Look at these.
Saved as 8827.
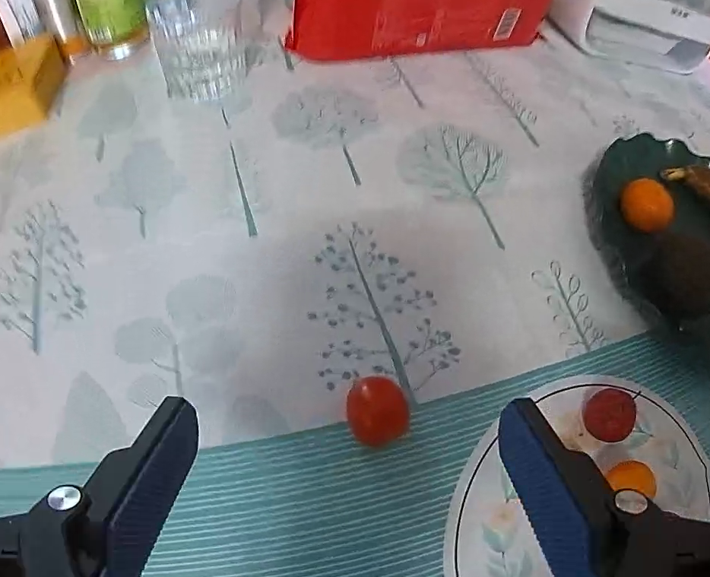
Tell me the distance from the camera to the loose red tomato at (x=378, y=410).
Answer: 23.0 cm.
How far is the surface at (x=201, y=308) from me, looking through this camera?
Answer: 27.8 cm.
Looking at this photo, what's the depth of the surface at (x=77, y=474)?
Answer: 22.0 cm.
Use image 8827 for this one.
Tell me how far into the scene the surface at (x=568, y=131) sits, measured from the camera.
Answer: 39.1 cm.
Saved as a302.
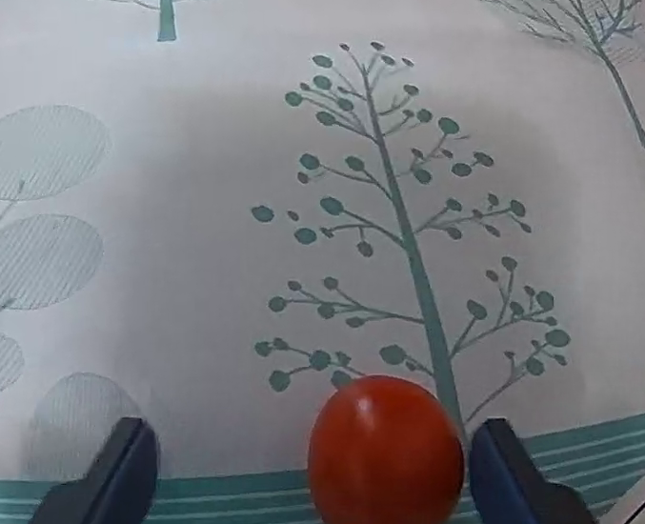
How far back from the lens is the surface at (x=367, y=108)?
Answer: 17.4 cm.
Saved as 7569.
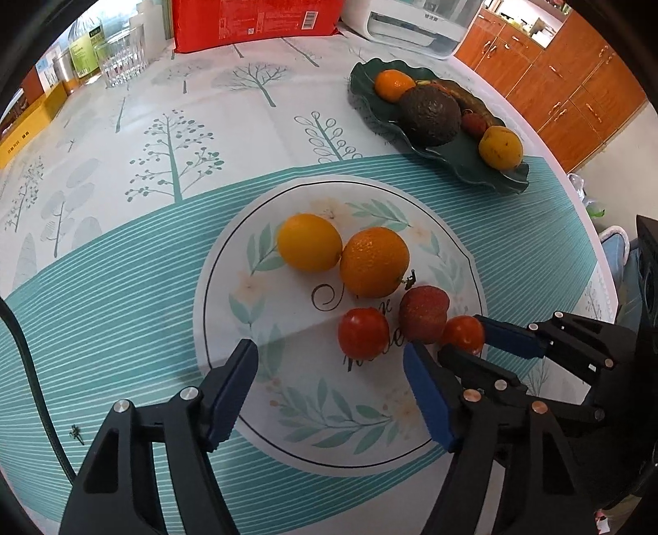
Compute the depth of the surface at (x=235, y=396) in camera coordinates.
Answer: 8.4 cm.
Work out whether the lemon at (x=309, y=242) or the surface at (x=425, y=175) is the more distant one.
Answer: The surface at (x=425, y=175).
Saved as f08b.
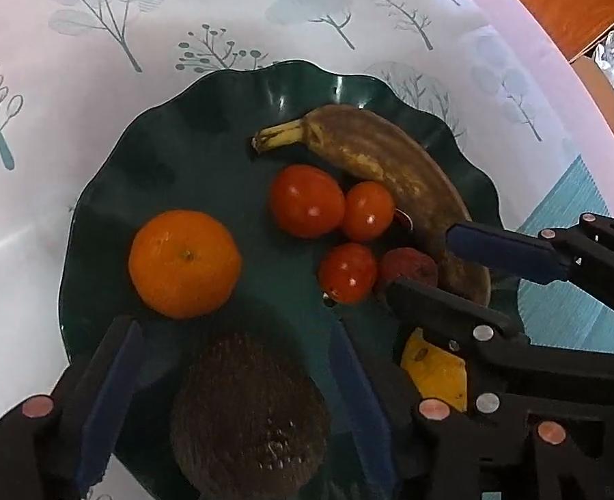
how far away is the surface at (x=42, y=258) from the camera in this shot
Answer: 17.2 cm.
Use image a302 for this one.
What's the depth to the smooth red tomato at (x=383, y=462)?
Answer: 10.8 cm.
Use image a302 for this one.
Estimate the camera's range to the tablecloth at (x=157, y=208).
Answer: 15.2 cm.
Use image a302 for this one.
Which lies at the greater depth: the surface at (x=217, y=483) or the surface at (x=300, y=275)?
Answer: The surface at (x=300, y=275).
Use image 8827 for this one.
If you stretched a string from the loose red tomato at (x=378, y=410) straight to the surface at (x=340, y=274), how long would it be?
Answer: 9.9 cm.
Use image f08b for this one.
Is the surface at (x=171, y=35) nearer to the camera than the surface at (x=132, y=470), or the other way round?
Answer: The surface at (x=132, y=470).
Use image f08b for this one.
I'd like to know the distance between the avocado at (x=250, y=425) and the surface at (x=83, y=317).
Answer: 8.1 cm.
